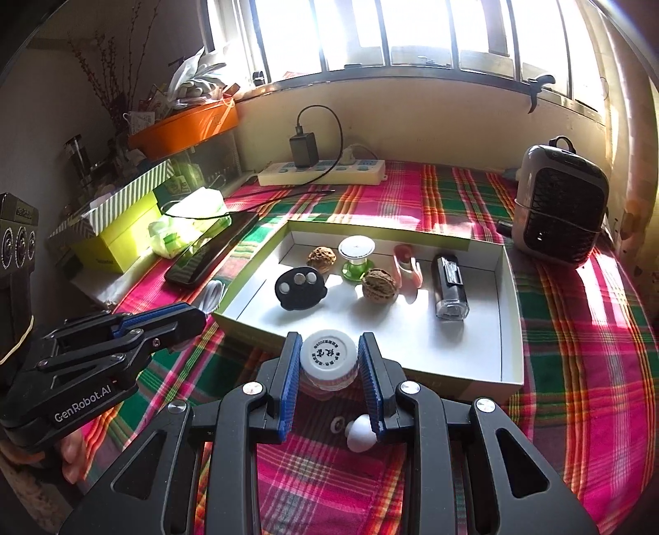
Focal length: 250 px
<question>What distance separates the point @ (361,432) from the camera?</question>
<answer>4.9 in</answer>
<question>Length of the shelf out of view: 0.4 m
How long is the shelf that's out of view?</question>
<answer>0.4 m</answer>
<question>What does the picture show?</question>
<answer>Black gripper jaws are around a small white-capped container, in front of an open box of small objects on a table by a window.</answer>
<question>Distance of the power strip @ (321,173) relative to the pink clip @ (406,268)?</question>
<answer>11.4 in</answer>
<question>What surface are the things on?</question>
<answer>A table with a plaid cloth</answer>
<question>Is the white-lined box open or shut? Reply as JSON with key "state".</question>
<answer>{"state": "open"}</answer>
